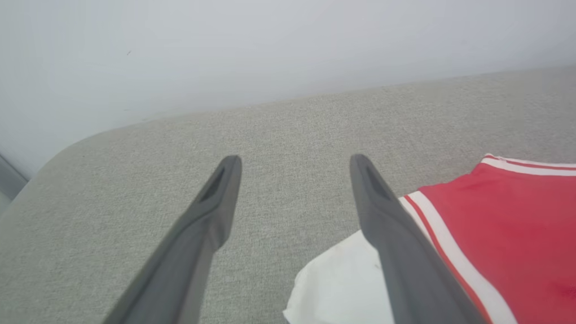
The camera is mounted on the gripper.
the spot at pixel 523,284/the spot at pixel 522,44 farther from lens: the spot at pixel 522,44
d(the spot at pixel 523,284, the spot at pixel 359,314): 0.10 m
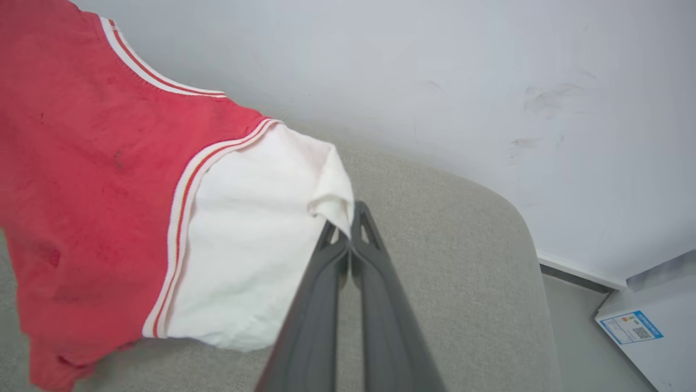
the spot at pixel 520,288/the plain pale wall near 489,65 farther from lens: the plain pale wall near 489,65
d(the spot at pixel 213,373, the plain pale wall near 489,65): 0.55 m
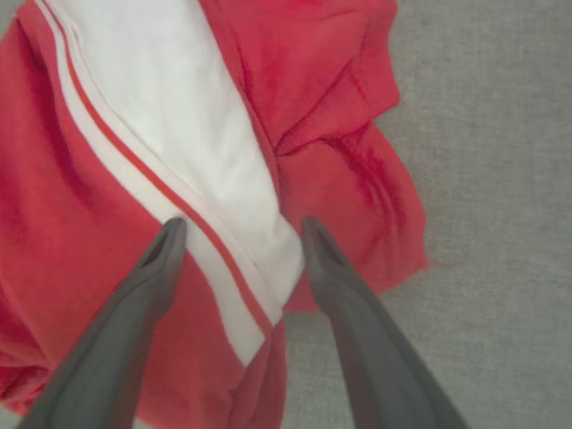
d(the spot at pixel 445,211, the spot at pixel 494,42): 0.08 m
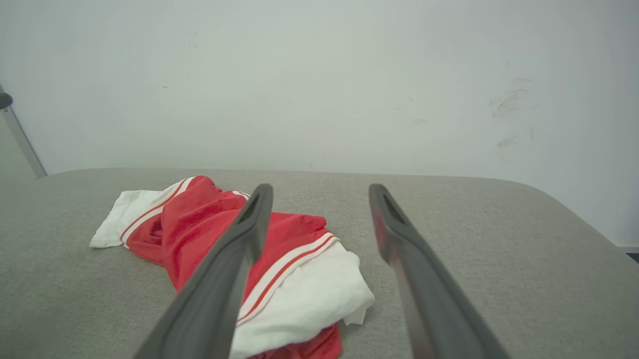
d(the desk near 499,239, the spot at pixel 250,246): 0.34 m
